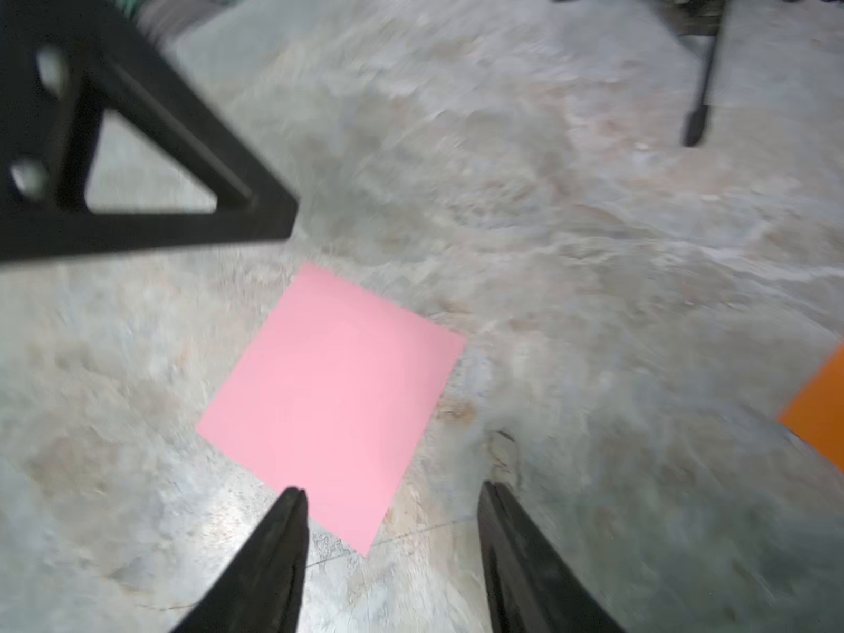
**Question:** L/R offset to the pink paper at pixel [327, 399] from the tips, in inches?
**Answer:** 1.4 inches left

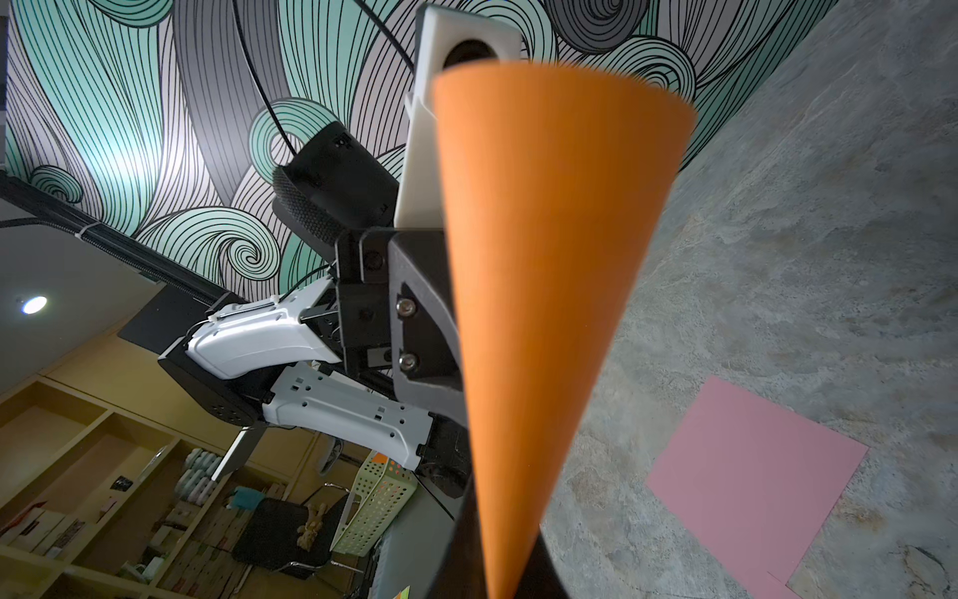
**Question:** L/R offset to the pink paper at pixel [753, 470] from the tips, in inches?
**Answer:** 8.0 inches right

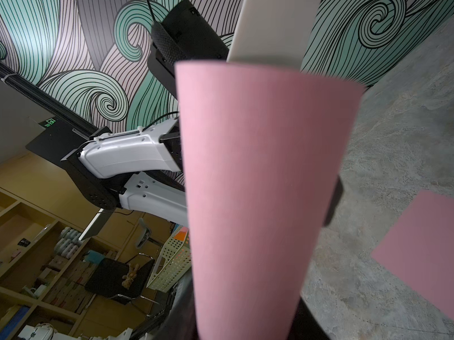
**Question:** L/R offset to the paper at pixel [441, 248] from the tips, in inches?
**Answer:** 9.6 inches right

